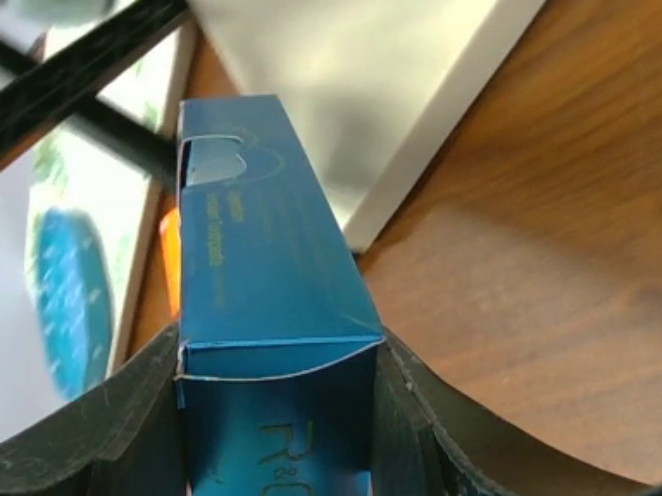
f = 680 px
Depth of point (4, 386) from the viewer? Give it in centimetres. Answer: Close to 75.9 centimeters.
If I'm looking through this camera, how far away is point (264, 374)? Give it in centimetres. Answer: 11.9 centimeters.
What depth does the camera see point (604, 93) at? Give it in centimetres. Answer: 22.8 centimeters or so.
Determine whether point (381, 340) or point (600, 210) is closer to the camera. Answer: Point (381, 340), I think.
